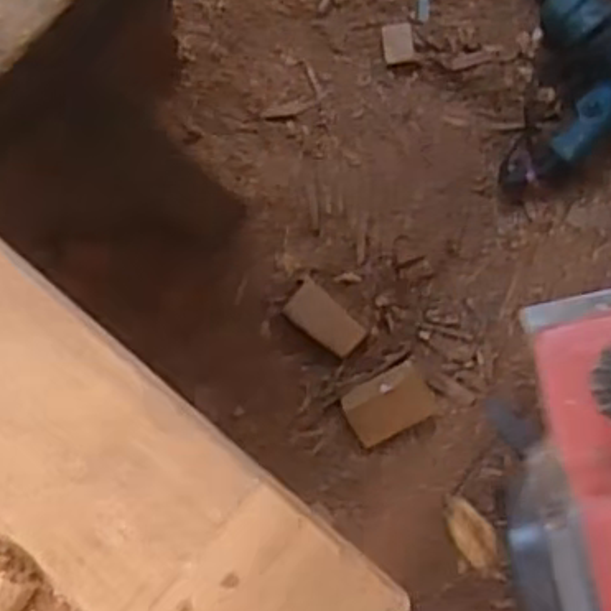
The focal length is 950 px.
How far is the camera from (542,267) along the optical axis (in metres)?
1.12

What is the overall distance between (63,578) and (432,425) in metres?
0.70

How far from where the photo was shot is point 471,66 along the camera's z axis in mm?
1111

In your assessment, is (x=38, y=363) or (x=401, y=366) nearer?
(x=38, y=363)

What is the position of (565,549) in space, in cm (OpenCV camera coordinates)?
(10.7, 10.0, 39.5)

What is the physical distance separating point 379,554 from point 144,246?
44.5 cm

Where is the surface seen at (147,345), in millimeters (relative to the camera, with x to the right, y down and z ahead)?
(-184, 44, 1150)

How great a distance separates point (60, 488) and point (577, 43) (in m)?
0.80

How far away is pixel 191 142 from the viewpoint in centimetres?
108.1

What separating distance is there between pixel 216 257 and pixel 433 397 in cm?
30.3

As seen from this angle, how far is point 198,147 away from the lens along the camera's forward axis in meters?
1.09

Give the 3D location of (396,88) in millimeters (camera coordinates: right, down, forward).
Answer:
(109, -263, 1131)

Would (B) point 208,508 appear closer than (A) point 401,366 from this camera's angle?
Yes

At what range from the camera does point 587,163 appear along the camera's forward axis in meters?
1.09

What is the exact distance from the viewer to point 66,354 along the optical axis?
492 mm

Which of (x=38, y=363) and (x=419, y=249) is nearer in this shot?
(x=38, y=363)

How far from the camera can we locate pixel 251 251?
3.676 ft

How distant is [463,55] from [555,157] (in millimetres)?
166

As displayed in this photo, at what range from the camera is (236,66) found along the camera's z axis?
1.10 meters

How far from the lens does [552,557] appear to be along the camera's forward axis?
0.40m

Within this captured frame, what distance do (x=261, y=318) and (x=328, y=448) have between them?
0.17 m
